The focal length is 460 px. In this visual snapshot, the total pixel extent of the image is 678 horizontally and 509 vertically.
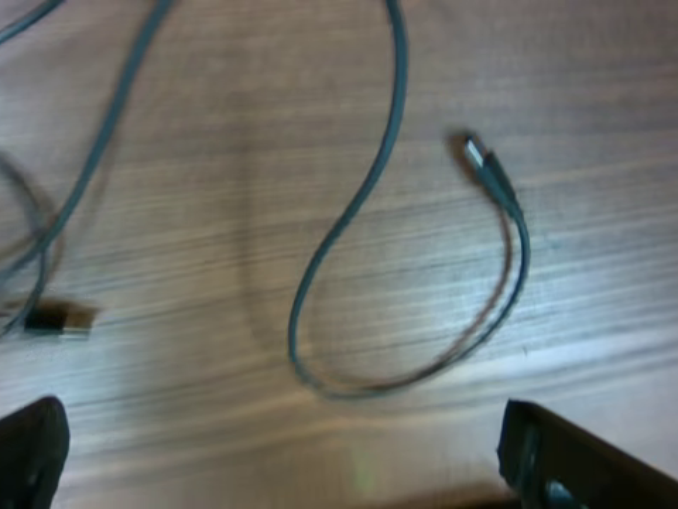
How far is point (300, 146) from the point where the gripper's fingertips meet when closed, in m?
0.146

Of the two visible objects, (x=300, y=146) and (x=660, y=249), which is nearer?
(x=300, y=146)

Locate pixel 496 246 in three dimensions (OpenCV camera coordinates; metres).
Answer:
(0.084, -0.004, 0.256)

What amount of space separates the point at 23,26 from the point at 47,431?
170mm

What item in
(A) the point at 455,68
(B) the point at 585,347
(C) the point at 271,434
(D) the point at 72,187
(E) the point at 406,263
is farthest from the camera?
(B) the point at 585,347

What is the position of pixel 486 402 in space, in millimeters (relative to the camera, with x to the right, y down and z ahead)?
(91, 92, 297)

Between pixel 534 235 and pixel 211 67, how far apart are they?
18.7cm

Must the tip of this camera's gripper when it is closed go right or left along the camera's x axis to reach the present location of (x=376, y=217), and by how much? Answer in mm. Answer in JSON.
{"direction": "right", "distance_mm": 28}

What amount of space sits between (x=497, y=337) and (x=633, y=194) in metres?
0.105

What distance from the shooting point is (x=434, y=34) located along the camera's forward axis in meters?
0.208

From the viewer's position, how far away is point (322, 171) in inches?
8.64

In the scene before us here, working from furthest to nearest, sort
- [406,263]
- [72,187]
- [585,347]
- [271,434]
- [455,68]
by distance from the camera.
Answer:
[585,347] → [271,434] → [406,263] → [455,68] → [72,187]

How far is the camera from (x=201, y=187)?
0.209m

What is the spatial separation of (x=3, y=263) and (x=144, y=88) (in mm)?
107

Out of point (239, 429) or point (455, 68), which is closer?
point (455, 68)

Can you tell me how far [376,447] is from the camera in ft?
0.955

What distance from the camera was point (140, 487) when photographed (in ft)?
0.867

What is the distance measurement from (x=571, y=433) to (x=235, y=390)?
204 mm

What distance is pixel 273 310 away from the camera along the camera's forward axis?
0.240 meters

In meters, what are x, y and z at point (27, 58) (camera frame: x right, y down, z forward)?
(-0.128, -0.081, 0.174)

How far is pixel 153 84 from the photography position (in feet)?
0.619

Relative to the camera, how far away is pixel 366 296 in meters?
0.250

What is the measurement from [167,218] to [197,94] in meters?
0.059

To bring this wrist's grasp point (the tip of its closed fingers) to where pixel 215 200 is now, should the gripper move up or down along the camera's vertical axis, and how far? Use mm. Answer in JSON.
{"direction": "up", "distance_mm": 60}

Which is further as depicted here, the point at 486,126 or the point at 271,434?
the point at 271,434

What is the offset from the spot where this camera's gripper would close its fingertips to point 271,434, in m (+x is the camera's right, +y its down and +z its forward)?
(-0.030, 0.073, 0.176)

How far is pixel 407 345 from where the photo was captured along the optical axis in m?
0.267
